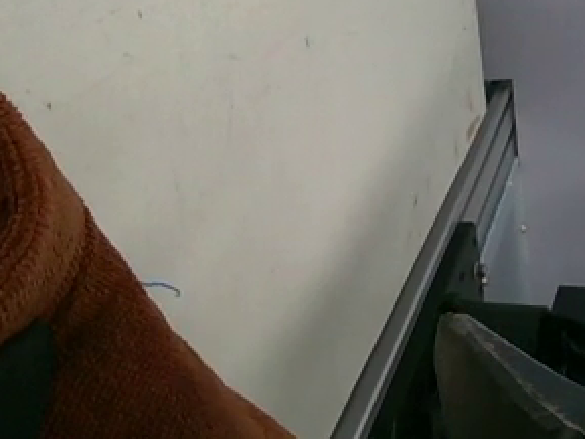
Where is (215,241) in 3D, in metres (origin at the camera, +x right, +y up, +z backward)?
(-0.025, -0.007, -0.256)

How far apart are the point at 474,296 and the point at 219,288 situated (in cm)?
32.9

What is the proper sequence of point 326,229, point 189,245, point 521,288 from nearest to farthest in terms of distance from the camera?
point 189,245, point 326,229, point 521,288

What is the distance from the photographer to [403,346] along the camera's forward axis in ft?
1.404

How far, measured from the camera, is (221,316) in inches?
10.25

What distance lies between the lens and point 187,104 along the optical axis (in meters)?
0.239

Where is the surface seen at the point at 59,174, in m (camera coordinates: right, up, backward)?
(-0.037, 0.007, -0.126)

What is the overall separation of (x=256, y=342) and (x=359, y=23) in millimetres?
166

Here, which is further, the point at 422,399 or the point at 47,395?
the point at 422,399

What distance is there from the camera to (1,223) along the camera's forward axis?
115 millimetres

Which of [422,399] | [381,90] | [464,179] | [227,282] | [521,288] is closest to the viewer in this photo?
[227,282]

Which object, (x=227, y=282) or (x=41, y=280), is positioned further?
(x=227, y=282)

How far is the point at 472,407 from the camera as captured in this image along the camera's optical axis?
0.411 ft

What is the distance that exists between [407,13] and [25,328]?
1.173 feet

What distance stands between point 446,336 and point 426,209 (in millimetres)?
336

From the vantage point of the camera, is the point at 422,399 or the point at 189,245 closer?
the point at 189,245

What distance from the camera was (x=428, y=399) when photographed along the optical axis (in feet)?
1.447

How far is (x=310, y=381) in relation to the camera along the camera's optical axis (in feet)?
1.069

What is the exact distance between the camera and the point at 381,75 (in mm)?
396

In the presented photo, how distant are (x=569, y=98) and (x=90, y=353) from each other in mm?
631

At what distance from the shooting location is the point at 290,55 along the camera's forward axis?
0.302 meters

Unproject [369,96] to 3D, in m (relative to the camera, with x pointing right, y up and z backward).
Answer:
(0.037, 0.060, -0.381)

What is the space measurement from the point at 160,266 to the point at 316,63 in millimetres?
132
